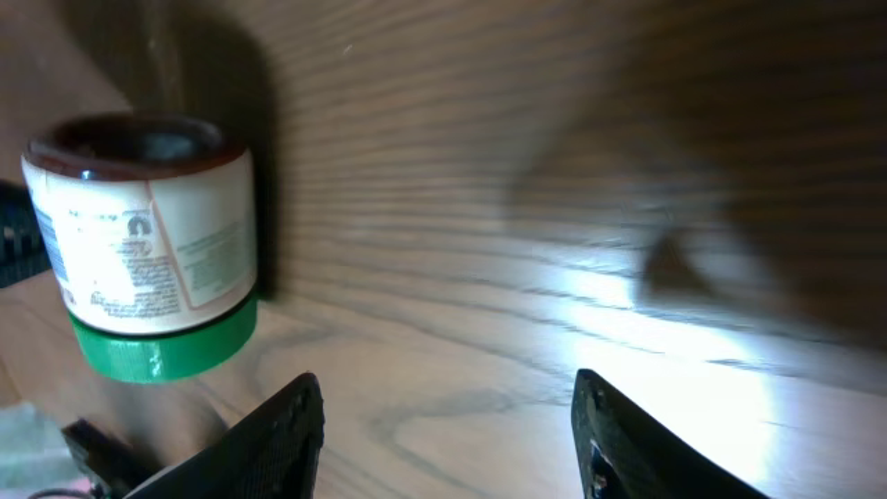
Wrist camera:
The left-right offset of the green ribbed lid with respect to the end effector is 10cm left.
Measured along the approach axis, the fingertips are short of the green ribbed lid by 5cm.
